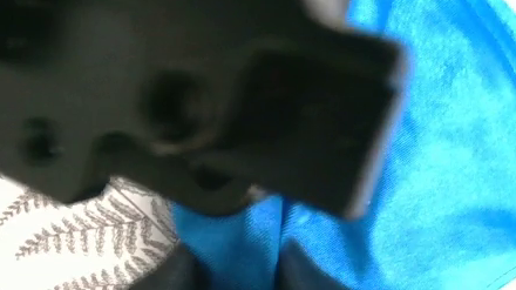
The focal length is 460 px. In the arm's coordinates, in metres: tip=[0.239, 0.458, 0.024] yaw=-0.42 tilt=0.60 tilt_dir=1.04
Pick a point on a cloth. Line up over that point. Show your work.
Cloth: at (501, 145)
Spot straight below the gripper: (237, 241)
Offset right in the picture ≈ 0.087 m
Offset up in the picture ≈ 0.030 m
Picture right, in the arm's axes = (cos(yaw), sin(yaw)) = (cos(-0.42), sin(-0.42)) = (0.913, -0.408)
Picture up, in the arm's axes = (-sin(yaw), cos(yaw)) = (0.408, 0.913)
Move = offset right × picture right + offset up × picture up = 0.087 × (0.913, -0.408) + 0.030 × (0.408, 0.913) = (0.092, -0.008) m
New position = tip + move = (0.239, 0.458) + (0.092, -0.008) = (0.331, 0.450) m
Distance to move = √(0.092² + (-0.008)²) = 0.092 m
Lined up to begin with (within 0.02 m)? 0.092 ≥ 0.02, so no
